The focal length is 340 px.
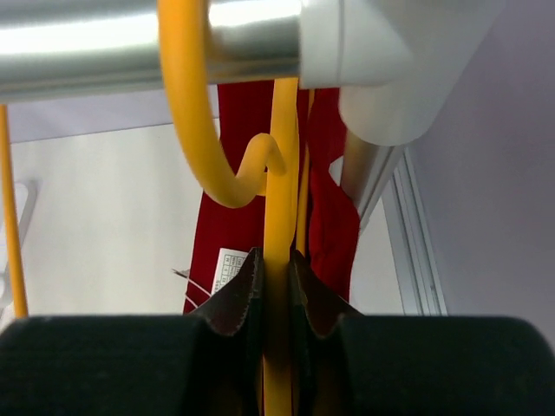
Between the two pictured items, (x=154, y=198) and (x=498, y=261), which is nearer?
(x=498, y=261)

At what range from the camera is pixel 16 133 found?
1.973 ft

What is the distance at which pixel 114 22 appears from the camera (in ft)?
0.199

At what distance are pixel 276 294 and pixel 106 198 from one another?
22.17 inches

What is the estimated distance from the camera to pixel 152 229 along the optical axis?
1.874 ft

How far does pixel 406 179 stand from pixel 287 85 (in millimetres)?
504

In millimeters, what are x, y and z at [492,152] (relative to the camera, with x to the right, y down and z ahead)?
(237, -66, 376)

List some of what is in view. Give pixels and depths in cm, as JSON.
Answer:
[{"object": "skirt", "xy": [227, 217], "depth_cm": 20.7}]

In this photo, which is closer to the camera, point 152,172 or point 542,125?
point 542,125

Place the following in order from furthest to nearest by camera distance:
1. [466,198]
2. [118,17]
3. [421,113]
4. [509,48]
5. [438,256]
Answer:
[438,256], [466,198], [509,48], [421,113], [118,17]

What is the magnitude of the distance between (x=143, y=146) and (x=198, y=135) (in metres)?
0.610

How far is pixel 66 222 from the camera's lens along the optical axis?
581 mm

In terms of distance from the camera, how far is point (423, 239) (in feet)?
1.876

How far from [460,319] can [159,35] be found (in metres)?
0.060

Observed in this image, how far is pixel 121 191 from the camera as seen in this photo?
1.946ft

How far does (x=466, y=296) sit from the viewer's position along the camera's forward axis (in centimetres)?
47.0

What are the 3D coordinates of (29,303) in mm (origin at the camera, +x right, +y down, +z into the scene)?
(-408, 149, 544)

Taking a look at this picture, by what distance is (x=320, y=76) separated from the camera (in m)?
0.066
